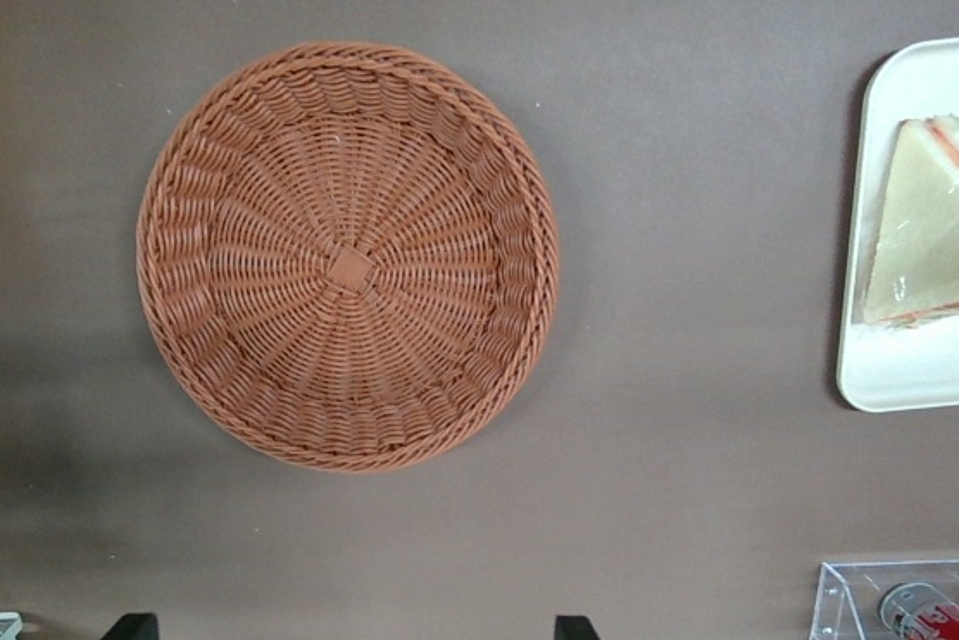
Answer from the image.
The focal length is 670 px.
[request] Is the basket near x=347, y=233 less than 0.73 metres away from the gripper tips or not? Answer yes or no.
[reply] yes
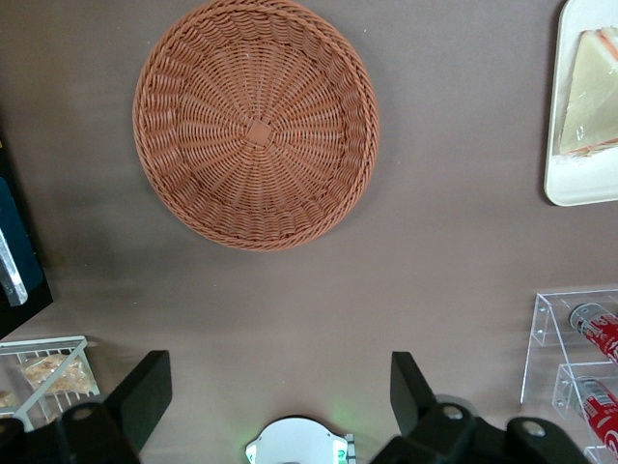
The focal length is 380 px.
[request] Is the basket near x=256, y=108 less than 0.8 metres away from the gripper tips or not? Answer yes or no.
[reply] yes
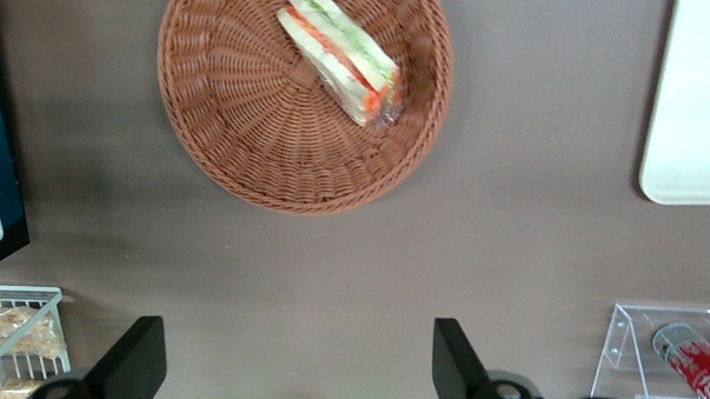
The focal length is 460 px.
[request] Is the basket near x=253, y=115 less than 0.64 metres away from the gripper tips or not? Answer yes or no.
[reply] yes
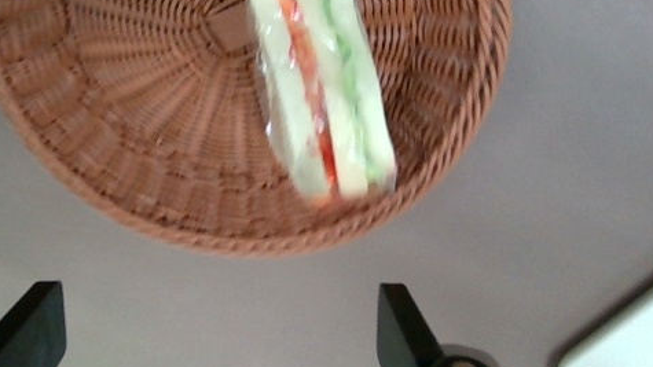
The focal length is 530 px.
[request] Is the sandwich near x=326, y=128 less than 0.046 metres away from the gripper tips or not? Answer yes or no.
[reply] no
